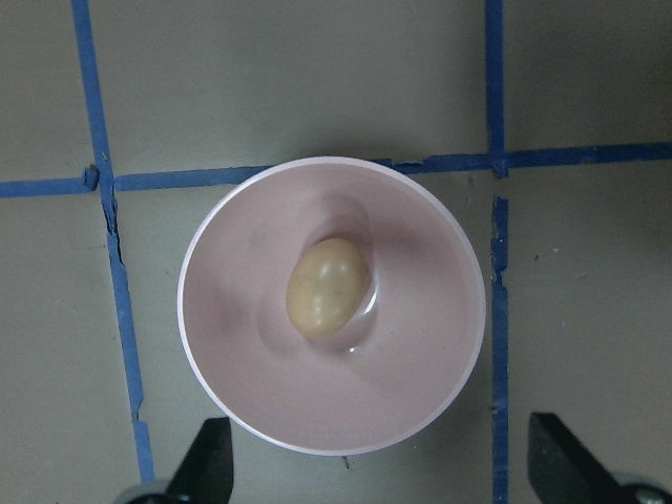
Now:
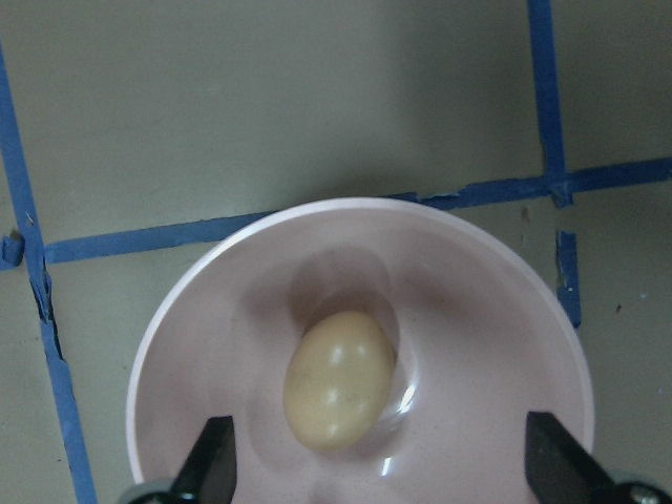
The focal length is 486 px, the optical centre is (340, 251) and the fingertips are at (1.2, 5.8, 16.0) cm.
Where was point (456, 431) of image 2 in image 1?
[404, 332]
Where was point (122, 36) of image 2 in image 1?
[181, 24]
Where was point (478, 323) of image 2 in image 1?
[425, 260]
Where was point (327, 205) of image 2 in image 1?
[318, 160]
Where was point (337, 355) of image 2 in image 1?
[326, 270]
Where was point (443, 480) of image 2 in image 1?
[391, 365]
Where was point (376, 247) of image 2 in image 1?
[357, 195]
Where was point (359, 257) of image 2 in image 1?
[345, 201]
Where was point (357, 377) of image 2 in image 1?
[339, 287]
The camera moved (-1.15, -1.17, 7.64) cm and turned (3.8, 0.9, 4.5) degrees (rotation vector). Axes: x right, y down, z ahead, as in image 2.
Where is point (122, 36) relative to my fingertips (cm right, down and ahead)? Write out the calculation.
Same point in image 1: (181, 24)
Lens distortion: small
Without the rotation = (181, 24) rotated by (-3.8, -0.9, -4.5) degrees = (161, 74)
Disparity in x = 161 - 122 = 39 px
Pixels from centre = 161 - 340 = -179 px
Depth = (focal length × move right - pixels from centre × move ahead) / disparity = (486 × (-1.15) - (-179) × 7.64) / 39 = (-558.9 - (-1367.56)) / 39 = 808.66 / 39 = 20.7 cm
Right of the camera = (x - centre x) × depth / focal length = (122 - 340) × 20.7 / 486 = -9.3 cm
Down from the camera = (y - centre y) × depth / focal length = (36 - 251) × 20.7 / 486 = -9.2 cm
Offset = (right, down, depth) - fingertips = (-9.3, -9.2, 20.7) - (1.2, 5.8, 16.0) = (-10.5, -15.0, 4.7) cm
Between the fingers? no
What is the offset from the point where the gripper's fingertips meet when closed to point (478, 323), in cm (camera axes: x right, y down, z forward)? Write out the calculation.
Same point in image 1: (425, 260)
Lens distortion: small
Without the rotation = (425, 260) rotated by (-3.8, -0.9, -4.5) degrees = (419, 286)
Disparity in x = 419 - 478 = -59 px
Pixels from centre = 419 - 340 = 79 px
Depth = (focal length × move right - pixels from centre × move ahead) / disparity = (486 × (-1.15) - 79 × 7.64) / (-59) = (-558.9 - 603.56) / (-59) = -1162.46 / (-59) = 19.7 cm
Right of the camera = (x - centre x) × depth / focal length = (478 - 340) × 19.7 / 486 = 5.6 cm
Down from the camera = (y - centre y) × depth / focal length = (323 - 251) × 19.7 / 486 = 2.9 cm
Offset = (right, down, depth) - fingertips = (5.6, 2.9, 19.7) - (1.2, 5.8, 16.0) = (4.4, -2.9, 3.7) cm
Between the fingers? no
